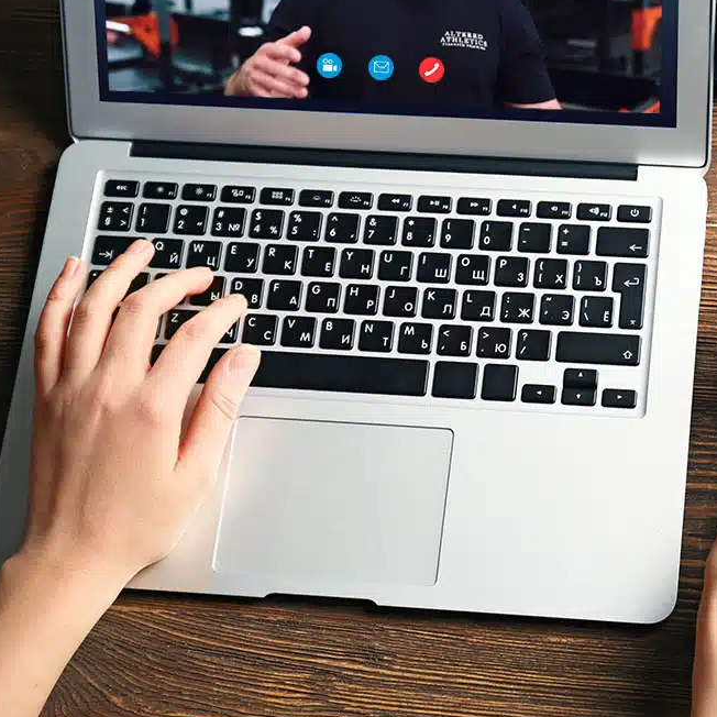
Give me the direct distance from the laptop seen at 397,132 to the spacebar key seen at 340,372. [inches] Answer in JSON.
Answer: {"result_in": 5.0}
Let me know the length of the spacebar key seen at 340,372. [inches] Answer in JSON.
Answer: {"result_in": 4.1}
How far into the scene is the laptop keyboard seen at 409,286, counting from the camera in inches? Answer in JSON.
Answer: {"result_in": 29.4}
